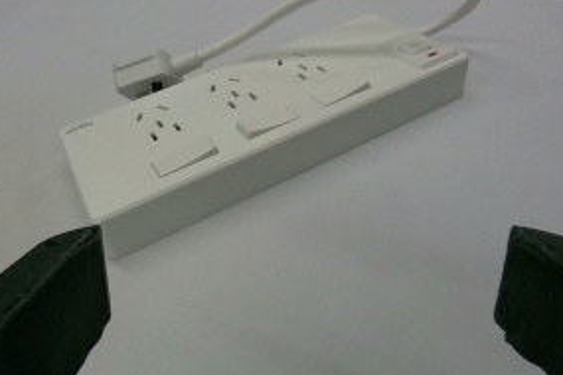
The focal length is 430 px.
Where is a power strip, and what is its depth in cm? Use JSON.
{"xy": [176, 154], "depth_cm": 19.8}
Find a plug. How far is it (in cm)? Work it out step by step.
Position in the image: (153, 72)
Opposite edges: (117, 84), (196, 58)
Apparent size = √((196 - 117)² + (84 - 58)²) = 83 px
Real size ≈ 4.9 cm
Distance = focal length × real size / apparent size = 430 × 4.9 / 83 = 25.4 cm
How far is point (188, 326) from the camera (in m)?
0.162
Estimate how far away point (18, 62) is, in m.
0.363
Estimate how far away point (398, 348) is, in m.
0.146
